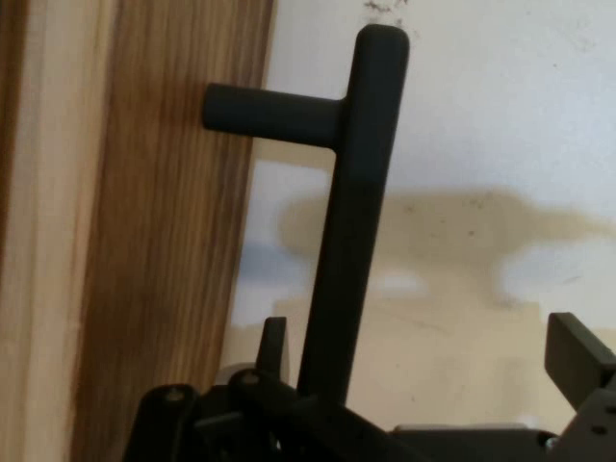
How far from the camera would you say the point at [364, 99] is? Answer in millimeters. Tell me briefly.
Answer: The camera is separated from the point at [364, 99] by 152 millimeters.
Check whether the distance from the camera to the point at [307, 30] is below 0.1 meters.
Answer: no
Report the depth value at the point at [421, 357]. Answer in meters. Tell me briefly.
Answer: The distance from the camera to the point at [421, 357] is 0.234 meters.
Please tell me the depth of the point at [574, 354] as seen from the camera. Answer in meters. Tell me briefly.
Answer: From where the picture was taken, the point at [574, 354] is about 0.154 meters away.
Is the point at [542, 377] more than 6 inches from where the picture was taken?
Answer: yes
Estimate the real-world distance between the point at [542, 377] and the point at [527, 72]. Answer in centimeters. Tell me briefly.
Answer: The point at [527, 72] lies at a distance from the point at [542, 377] of about 11.5 centimeters.
